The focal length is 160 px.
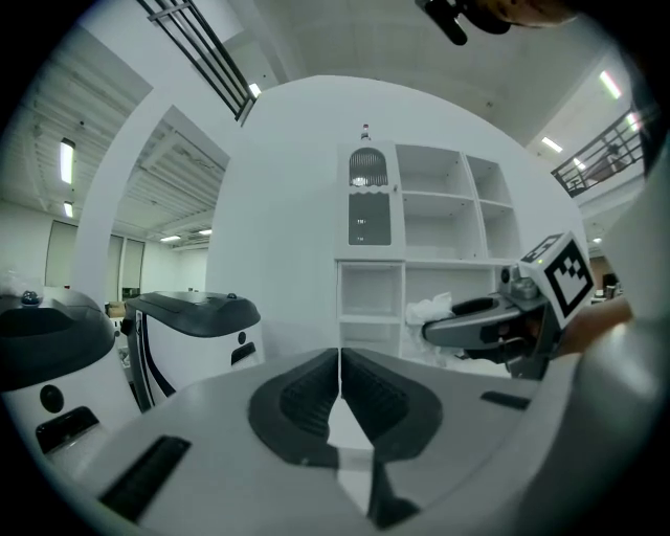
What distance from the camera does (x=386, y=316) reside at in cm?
68.1

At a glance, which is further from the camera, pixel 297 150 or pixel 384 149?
pixel 297 150

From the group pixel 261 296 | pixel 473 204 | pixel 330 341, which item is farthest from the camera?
pixel 261 296

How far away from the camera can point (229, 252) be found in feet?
3.66

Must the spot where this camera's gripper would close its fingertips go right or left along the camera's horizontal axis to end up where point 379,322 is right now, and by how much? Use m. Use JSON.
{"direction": "right", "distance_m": 0.175}

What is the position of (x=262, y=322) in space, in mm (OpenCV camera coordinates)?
(-506, 381, 992)

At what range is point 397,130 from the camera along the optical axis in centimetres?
97.3

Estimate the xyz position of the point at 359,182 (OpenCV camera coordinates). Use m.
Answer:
(0.112, -0.406, 0.696)

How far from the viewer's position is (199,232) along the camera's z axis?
11.713 ft

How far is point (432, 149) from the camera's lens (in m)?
0.68

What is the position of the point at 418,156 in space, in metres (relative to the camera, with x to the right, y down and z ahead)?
(0.483, -0.654, 0.753)

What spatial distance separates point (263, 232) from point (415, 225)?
40.22 inches

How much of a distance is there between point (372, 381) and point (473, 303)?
193mm

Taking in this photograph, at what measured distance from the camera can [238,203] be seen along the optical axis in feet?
3.81

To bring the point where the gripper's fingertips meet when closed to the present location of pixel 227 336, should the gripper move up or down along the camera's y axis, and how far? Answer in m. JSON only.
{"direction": "down", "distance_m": 0.213}

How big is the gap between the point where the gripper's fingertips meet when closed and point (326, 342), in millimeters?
883

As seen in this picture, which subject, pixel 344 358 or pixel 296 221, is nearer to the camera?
pixel 344 358

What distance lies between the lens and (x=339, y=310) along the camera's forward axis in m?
0.68

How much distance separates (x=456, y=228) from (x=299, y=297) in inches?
41.18

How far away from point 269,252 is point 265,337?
0.59 metres

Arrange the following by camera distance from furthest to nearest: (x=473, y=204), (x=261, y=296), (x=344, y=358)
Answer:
(x=261, y=296) > (x=473, y=204) > (x=344, y=358)

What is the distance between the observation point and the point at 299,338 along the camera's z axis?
0.93 metres

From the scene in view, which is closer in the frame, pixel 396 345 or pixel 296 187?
pixel 396 345

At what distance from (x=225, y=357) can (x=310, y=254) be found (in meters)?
0.70

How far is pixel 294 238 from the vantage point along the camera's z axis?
1.02 metres

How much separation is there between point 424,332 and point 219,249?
1482 mm

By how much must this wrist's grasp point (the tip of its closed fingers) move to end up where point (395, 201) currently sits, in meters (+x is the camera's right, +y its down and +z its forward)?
(0.258, -0.351, 0.547)
